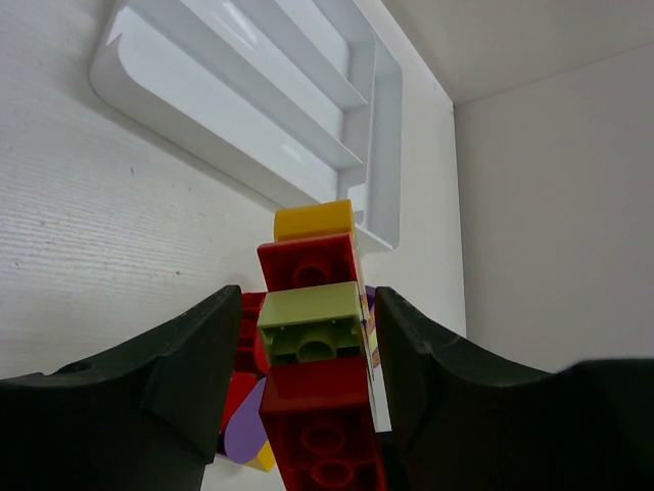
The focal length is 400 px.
Prompt: From the camera's view, to sweep the purple rounded brick at (246, 439) away from the gripper, do you sweep to the left?
Response: yes

Prompt: If the camera were focused on the purple rounded brick at (246, 439), would switching to the red lego at (317, 418) mean focusing farther away?
Response: no

Prompt: Would nudging the purple rounded brick at (246, 439) a little to the left in the camera's view make the gap between the purple rounded brick at (246, 439) and the gripper larger or smaller?
Response: larger

